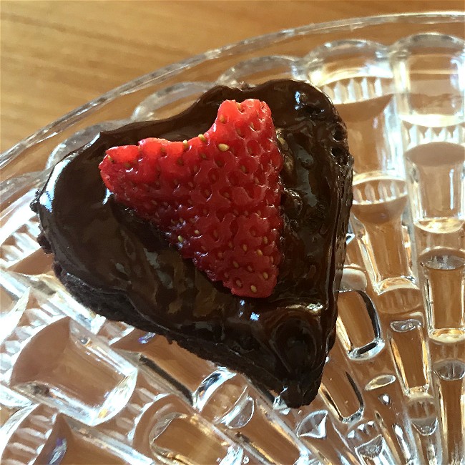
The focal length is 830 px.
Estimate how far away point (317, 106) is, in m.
0.170
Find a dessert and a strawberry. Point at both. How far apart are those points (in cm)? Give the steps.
Dessert: pixel (187, 291), depth ≈ 15.3 cm
Strawberry: pixel (211, 194), depth ≈ 14.6 cm
Gap across the image ≈ 1.8 cm
Depth gap = 15.3 - 14.6 = 0.7 cm
Distance = √(gap across the image² + depth gap²) = √(1.8² + 0.7²) = 1.9 cm
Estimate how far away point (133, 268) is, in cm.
15.7
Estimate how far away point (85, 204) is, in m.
0.161
